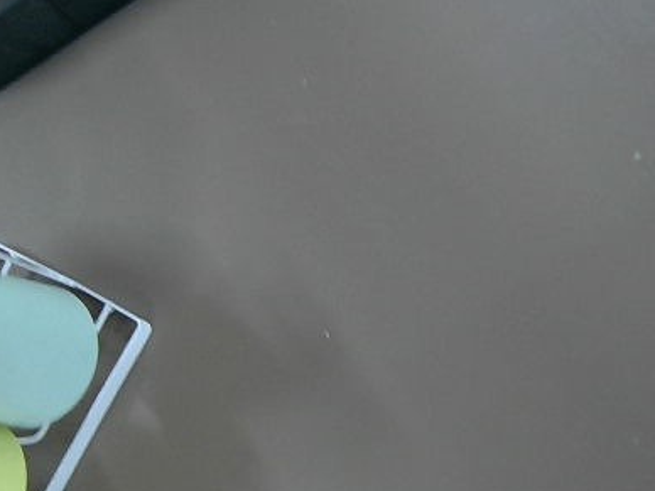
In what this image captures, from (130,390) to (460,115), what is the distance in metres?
0.264

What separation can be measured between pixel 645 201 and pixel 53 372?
1.094ft

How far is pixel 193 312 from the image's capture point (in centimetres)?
49.4

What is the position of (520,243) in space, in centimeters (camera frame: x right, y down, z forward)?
(11.4, -0.1, 45.5)

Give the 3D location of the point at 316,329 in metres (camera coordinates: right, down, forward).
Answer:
(-0.006, 0.051, 0.471)

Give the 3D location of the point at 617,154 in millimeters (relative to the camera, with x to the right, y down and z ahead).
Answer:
(172, -54, 456)

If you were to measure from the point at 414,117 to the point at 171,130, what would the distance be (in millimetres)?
162

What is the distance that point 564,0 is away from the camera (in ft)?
1.612

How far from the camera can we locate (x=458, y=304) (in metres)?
0.454

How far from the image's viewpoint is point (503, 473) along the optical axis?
0.422 metres

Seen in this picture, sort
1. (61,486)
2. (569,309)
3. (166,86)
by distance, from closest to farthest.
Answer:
(569,309) → (61,486) → (166,86)

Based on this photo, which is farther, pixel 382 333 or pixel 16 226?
pixel 16 226

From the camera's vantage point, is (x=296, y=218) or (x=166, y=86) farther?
(x=166, y=86)

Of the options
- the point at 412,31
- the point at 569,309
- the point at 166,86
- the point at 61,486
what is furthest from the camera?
the point at 166,86

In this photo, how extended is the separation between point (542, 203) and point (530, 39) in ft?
0.358

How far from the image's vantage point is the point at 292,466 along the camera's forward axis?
1.481 ft

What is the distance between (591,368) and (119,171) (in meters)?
0.326

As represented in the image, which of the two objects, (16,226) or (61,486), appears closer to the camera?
(61,486)

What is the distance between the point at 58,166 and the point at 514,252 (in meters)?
0.308

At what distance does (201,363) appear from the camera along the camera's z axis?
0.483 m

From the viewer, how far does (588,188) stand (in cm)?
45.5

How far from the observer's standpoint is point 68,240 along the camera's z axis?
52.9cm

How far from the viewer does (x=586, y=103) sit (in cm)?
46.9
